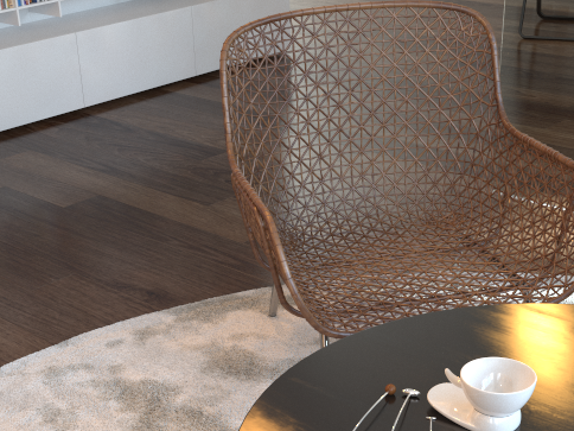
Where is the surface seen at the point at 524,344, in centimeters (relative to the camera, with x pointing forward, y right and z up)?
(149, 34, -18)

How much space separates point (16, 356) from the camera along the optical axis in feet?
8.16

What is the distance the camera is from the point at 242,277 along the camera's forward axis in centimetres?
288

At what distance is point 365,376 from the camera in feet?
4.65

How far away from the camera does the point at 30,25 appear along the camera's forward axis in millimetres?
4559

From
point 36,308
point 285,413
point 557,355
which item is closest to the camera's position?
point 285,413

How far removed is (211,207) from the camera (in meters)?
3.40

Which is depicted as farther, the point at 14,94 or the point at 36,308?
the point at 14,94

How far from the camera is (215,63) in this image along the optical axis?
16.4 ft

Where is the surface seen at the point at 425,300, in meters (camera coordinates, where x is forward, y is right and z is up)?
(2.26, 0.30, -0.18)

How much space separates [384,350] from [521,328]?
21cm

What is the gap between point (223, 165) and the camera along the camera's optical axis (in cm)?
378

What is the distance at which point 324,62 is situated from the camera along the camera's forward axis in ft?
17.0

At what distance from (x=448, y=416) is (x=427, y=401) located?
5 centimetres

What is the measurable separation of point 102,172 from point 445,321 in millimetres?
2385

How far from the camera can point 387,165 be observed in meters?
3.72

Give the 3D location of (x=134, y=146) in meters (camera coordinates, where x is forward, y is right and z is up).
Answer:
(4.03, -0.58, 0.26)

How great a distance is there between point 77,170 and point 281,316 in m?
1.43

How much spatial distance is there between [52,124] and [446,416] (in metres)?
3.32

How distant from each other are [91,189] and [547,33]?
1.54 meters

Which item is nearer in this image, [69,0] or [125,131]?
[125,131]

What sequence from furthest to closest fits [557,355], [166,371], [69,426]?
[166,371], [69,426], [557,355]
